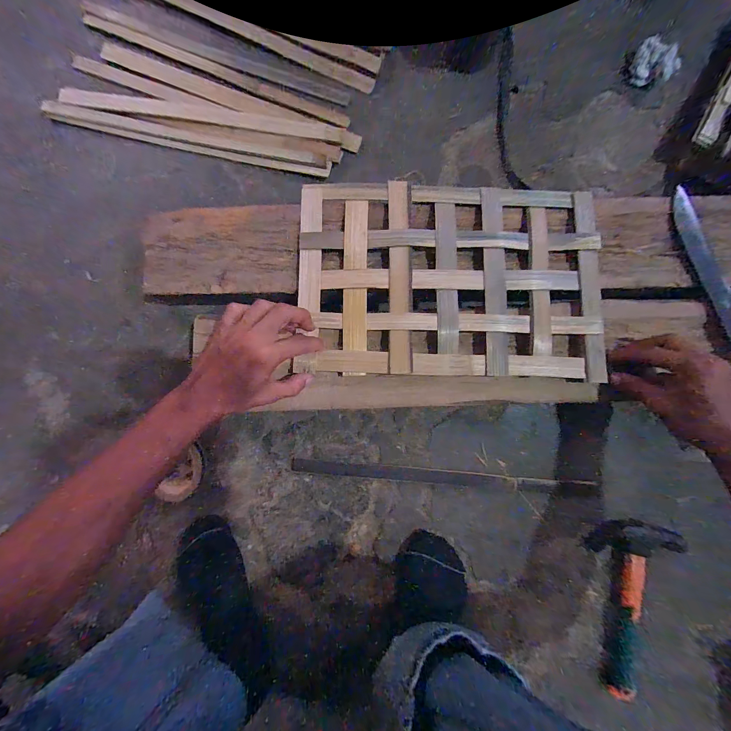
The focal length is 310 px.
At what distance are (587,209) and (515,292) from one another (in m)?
0.13

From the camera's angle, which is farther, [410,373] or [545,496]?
[545,496]

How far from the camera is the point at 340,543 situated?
16.86 inches

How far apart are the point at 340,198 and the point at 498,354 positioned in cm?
26.6

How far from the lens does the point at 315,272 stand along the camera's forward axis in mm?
374

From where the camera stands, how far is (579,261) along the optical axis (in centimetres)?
36.3

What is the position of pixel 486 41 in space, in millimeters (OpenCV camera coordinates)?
(160, -428, 408)

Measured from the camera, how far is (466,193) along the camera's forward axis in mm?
373

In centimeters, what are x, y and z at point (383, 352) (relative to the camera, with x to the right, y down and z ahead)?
(2.0, -1.6, 35.7)

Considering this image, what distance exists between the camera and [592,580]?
41.2 cm

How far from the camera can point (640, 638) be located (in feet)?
1.30

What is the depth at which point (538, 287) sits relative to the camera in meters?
0.36

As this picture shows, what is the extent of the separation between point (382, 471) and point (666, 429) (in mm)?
349

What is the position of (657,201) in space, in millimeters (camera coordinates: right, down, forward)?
(347, -195, 367)

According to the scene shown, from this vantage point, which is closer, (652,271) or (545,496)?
(652,271)

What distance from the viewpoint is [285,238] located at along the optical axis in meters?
0.39

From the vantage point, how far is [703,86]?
1.323ft

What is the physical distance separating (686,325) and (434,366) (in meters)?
0.29

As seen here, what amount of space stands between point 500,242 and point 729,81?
36.0 centimetres

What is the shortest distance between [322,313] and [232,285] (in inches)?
4.73

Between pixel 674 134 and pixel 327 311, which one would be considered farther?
pixel 674 134
